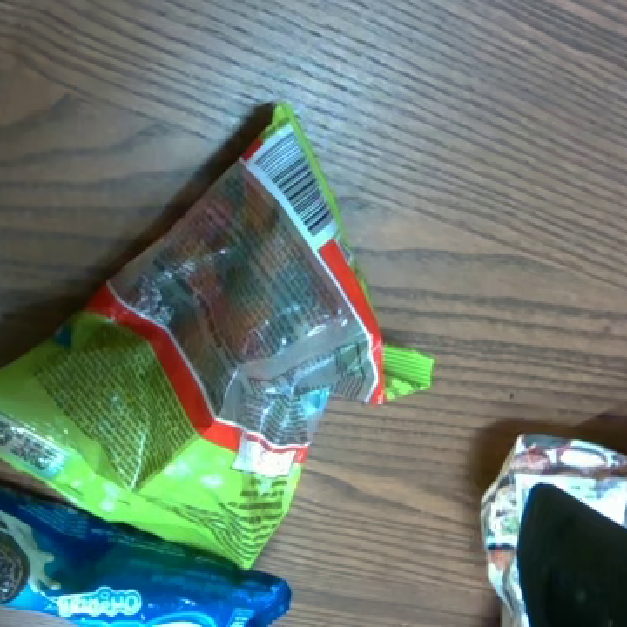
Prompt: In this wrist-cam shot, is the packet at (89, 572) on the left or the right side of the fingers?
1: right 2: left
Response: 2

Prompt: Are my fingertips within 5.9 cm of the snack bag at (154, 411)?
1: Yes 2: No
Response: 2

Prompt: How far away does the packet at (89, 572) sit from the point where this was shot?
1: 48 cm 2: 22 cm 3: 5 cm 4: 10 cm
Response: 2

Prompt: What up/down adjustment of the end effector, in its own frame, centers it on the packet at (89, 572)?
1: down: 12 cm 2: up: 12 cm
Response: 1

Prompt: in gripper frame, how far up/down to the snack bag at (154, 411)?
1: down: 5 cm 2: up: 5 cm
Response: 1

